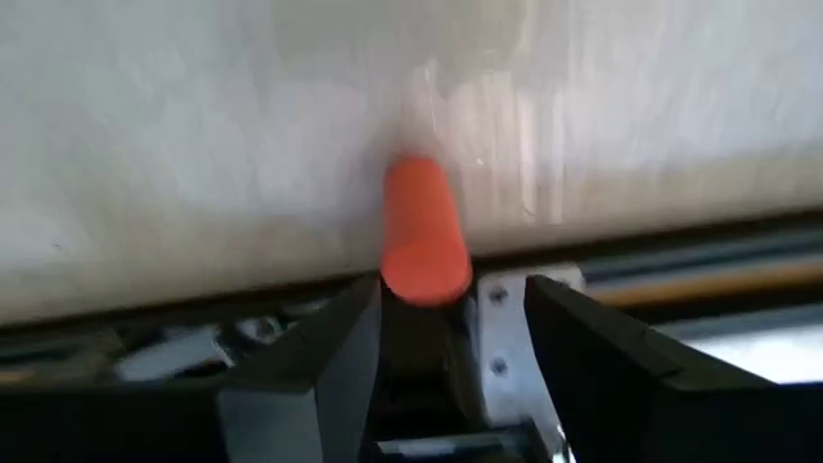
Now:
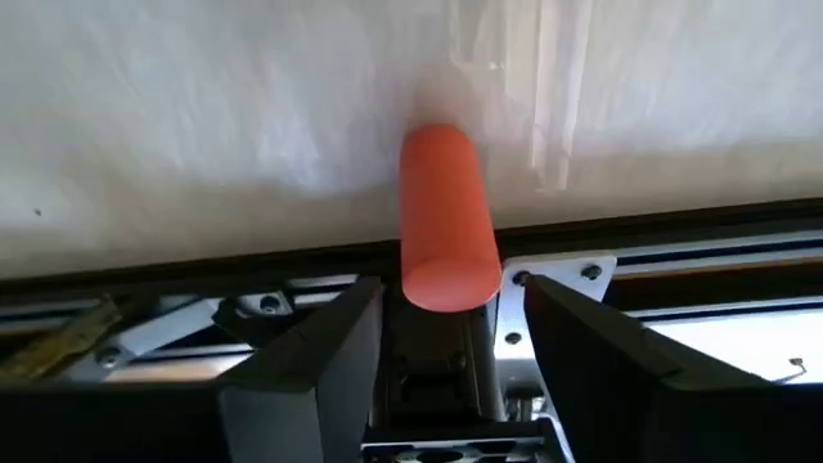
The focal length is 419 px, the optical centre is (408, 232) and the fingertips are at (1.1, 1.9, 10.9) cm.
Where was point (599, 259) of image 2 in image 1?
[568, 272]
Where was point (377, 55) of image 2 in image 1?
[363, 98]
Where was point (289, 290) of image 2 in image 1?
[284, 316]
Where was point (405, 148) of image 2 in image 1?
[388, 176]
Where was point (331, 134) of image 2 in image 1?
[322, 168]
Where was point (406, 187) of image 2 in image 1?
[388, 200]
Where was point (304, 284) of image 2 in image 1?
[297, 311]
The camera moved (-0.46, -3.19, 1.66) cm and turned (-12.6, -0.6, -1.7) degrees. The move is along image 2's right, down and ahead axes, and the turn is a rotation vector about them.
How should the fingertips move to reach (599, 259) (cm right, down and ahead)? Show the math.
In image 1: (568, 272)
Lens distortion: small
With the camera's turn undone = (568, 272) rotated by (12.6, 0.6, 1.7) degrees = (574, 184)
Shift in y = 184 - 259 = -75 px
Pixels from centre = 184 - 232 = -48 px
Depth = (focal length * move down - pixels from centre * move ahead) / shift = (419 * (-3.19) - (-48) * 1.66) / (-75) = (-1336.61 - (-79.68)) / (-75) = -1256.93 / (-75) = 16.8 cm
Right of the camera = (x - centre x) * depth / focal length = (599 - 408) * 16.8 / 419 = 7.7 cm
Down from the camera = (y - centre y) * depth / focal length = (259 - 232) * 16.8 / 419 = 1.1 cm
From the fingertips = (right, down, depth) - fingertips = (7.7, 1.1, 16.8) - (1.1, 1.9, 10.9) = (6.6, -0.8, 5.9) cm
Between the fingers? no
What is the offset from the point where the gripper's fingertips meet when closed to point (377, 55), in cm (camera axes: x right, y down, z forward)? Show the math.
In image 1: (363, 98)
Lens distortion: small
With the camera's turn undone = (363, 98) rotated by (12.6, 0.6, 1.7) degrees = (369, -14)
Shift in y = -14 - 55 = -69 px
Pixels from centre = -14 - 232 = -246 px
Depth = (focal length * move down - pixels from centre * move ahead) / shift = (419 * (-3.19) - (-246) * 1.66) / (-69) = (-1336.61 - (-408.36)) / (-69) = -928.25 / (-69) = 13.5 cm
Right of the camera = (x - centre x) * depth / focal length = (377 - 408) * 13.5 / 419 = -1.0 cm
Down from the camera = (y - centre y) * depth / focal length = (55 - 232) * 13.5 / 419 = -5.7 cm
From the fingertips = (right, down, depth) - fingertips = (-1.0, -5.7, 13.5) - (1.1, 1.9, 10.9) = (-2.1, -7.6, 2.6) cm
Between the fingers? no
